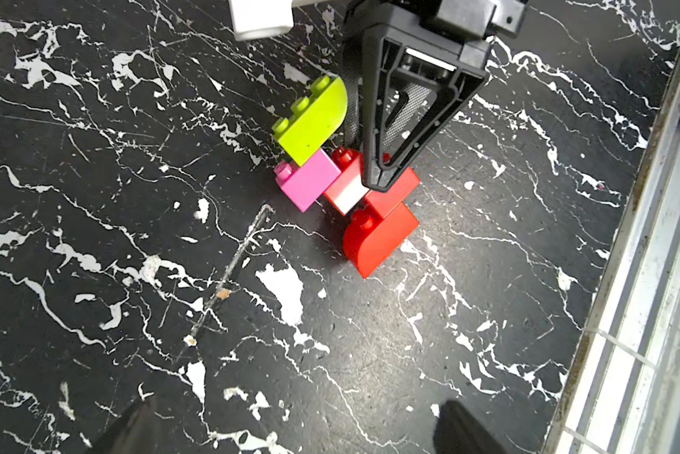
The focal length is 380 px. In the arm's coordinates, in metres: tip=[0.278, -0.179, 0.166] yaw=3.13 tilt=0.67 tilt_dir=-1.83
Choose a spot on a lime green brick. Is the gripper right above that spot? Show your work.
Lime green brick: at (301, 134)
Spot straight below the gripper: (252, 335)
Offset right in the picture ≈ 0.021 m
Offset up in the picture ≈ 0.108 m
Picture right, in the arm's axes = (cos(yaw), sin(yaw)) = (cos(3.13), sin(3.13)) = (-1.000, 0.012)
Picture up, in the arm's axes = (-sin(yaw), cos(yaw)) = (-0.012, -1.000)
Move = offset right * picture right + offset up * picture up = 0.021 * (-1.000, 0.012) + 0.108 * (-0.012, -1.000) = (-0.022, -0.108) m
New position = tip + move = (0.278, -0.179) + (-0.022, -0.108) = (0.256, -0.287) m
Distance to move = sqrt((-0.022)^2 + (-0.108)^2) = 0.110 m
Lined up (within 0.02 m)? 0.110 >= 0.02, so no
